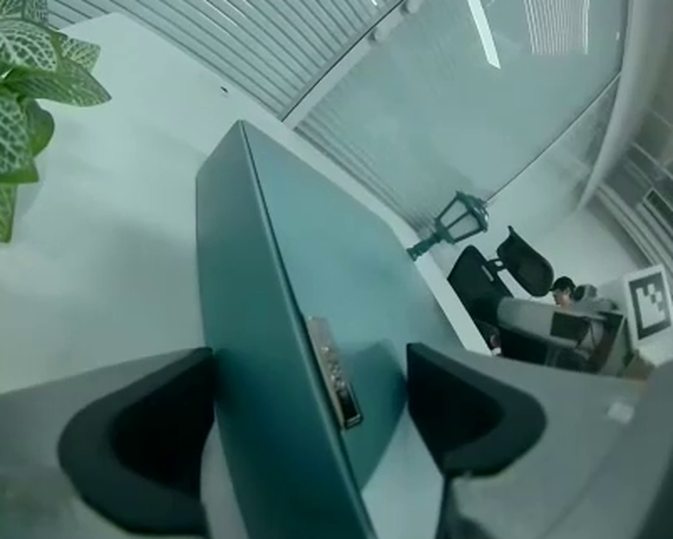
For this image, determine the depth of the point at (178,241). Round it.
0.13 m
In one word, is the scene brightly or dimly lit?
Brightly
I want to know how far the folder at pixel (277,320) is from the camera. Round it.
0.10 m
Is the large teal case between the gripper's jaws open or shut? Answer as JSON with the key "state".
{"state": "shut"}
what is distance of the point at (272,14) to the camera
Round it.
0.29 m
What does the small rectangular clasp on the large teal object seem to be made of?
It seems to be made of shiny metal.
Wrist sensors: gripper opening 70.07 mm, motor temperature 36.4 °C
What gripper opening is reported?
70.07 mm
